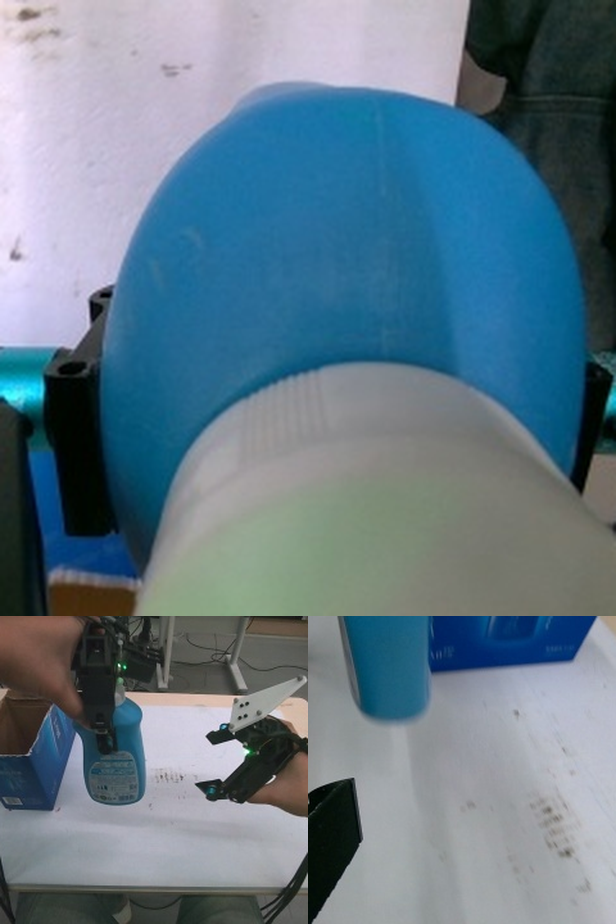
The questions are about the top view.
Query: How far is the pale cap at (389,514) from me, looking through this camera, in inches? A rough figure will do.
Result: Its depth is about 2 in.
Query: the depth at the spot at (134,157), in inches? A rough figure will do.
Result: It's 12 in away.
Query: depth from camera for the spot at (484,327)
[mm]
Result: It's about 84 mm away.
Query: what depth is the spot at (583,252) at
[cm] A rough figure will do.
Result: Around 42 cm.
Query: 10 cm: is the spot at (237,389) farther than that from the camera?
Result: no
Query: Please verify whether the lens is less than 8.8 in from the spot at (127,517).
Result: yes
